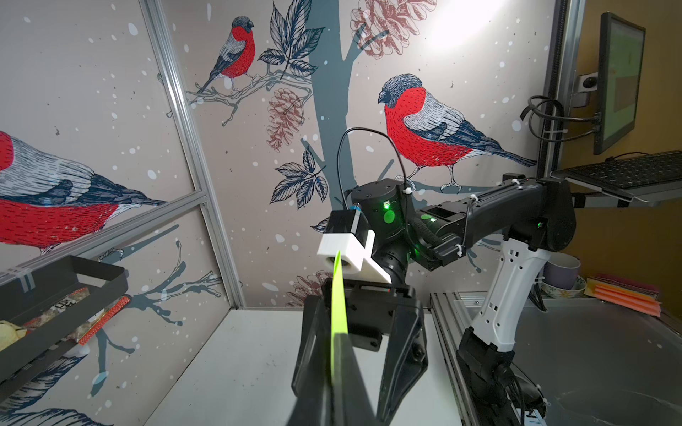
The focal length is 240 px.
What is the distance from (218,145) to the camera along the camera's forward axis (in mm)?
761

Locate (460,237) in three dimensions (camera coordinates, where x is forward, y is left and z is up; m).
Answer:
(0.319, -0.164, -0.037)

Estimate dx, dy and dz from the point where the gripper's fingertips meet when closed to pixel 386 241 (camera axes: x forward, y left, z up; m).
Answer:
(0.199, -0.061, 0.012)

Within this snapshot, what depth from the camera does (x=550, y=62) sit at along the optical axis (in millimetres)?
573

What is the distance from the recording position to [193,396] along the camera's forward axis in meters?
0.60

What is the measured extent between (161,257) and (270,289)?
37.3 centimetres

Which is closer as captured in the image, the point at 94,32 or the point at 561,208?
the point at 561,208

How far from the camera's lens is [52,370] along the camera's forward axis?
446 millimetres

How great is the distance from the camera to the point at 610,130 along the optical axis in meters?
0.47

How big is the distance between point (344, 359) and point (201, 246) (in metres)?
0.90

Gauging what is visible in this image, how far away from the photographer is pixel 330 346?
0.09m

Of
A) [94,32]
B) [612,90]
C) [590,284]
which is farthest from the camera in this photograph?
[590,284]

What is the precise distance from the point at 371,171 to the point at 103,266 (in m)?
0.63

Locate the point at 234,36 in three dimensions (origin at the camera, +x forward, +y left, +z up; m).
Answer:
(0.655, 0.279, 0.439)

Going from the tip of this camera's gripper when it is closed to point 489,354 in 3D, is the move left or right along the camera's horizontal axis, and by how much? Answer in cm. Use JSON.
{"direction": "right", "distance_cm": 29.0}

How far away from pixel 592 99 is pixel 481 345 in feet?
1.94

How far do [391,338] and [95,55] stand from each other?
781 millimetres

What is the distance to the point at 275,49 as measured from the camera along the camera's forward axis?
0.65m

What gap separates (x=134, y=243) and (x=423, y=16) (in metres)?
0.90

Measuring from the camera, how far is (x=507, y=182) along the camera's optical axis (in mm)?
405

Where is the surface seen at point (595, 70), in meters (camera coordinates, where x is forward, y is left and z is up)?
(0.556, -0.604, 0.299)

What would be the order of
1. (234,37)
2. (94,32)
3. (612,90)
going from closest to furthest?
(612,90)
(94,32)
(234,37)

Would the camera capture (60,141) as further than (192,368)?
No

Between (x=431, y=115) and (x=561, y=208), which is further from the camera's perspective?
(x=431, y=115)

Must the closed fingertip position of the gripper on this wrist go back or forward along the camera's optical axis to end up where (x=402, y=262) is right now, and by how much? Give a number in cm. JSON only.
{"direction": "forward", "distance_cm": 20.1}

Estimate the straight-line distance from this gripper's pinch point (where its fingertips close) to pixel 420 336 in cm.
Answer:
15.3

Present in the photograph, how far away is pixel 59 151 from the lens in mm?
464
